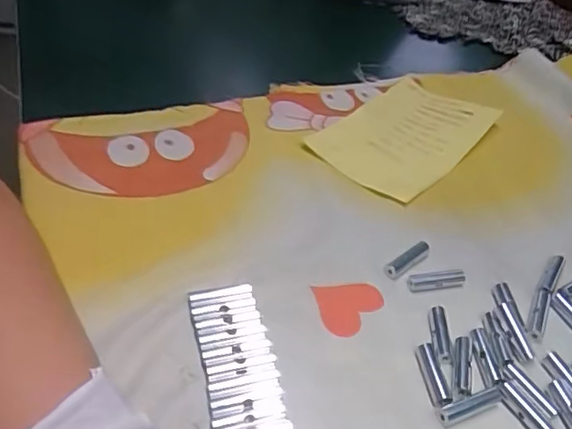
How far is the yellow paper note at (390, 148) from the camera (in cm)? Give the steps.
Opposite edges: (305, 144), (501, 110)
True size ≈ 16.2 cm
Size in the image = √((501 − 305)² + (144 − 110)²) = 199 px
Focal length ≈ 530 px
Depth = focal length × true size ÷ size in the image = 530 × 16.2 ÷ 199 = 43.1 cm
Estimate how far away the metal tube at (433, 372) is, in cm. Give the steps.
Opposite edges: (421, 343), (444, 406)
True size ≈ 3.5 cm
Size in the image = √((444 − 421)² + (406 − 343)²) = 67 px
Depth = focal length × true size ÷ size in the image = 530 × 3.5 ÷ 67 = 27.7 cm
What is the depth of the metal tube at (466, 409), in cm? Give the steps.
Opposite edges: (439, 418), (501, 392)
True size ≈ 3.4 cm
Size in the image = √((501 − 439)² + (418 − 392)²) = 67 px
Depth = focal length × true size ÷ size in the image = 530 × 3.4 ÷ 67 = 26.9 cm
